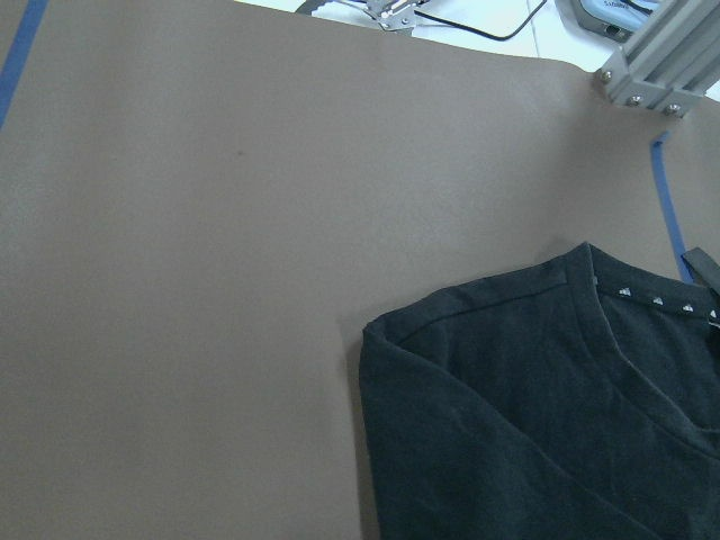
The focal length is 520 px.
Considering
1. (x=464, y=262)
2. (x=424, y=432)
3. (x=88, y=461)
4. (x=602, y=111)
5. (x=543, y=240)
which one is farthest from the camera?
(x=602, y=111)

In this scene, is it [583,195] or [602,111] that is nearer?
[583,195]

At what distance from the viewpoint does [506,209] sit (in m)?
0.314

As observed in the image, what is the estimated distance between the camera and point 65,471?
20.4cm

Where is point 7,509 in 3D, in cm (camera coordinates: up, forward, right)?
(-8.8, 19.4, -13.2)

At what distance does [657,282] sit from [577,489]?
13.8cm

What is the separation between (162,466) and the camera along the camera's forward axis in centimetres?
21.3

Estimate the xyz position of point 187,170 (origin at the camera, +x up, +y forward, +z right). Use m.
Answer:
(0.053, 0.272, -0.090)

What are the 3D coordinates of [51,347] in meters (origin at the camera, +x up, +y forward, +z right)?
(-0.031, 0.221, -0.131)

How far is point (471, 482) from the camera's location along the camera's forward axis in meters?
0.235

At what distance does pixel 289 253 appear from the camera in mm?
267

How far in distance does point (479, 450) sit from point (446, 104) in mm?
214

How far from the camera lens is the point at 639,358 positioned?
11.41 inches

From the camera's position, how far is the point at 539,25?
1.870 ft

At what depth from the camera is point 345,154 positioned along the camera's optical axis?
30.1cm

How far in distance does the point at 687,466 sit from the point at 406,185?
0.209 meters

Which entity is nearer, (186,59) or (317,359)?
(317,359)

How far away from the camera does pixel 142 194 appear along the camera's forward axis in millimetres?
260

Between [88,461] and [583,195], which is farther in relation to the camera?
[583,195]

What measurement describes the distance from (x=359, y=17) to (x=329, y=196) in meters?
0.297

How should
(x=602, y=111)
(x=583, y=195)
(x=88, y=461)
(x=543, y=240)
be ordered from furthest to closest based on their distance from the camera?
1. (x=602, y=111)
2. (x=583, y=195)
3. (x=543, y=240)
4. (x=88, y=461)

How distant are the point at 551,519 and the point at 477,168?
0.644 ft

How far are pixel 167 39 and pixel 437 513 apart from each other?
289 millimetres
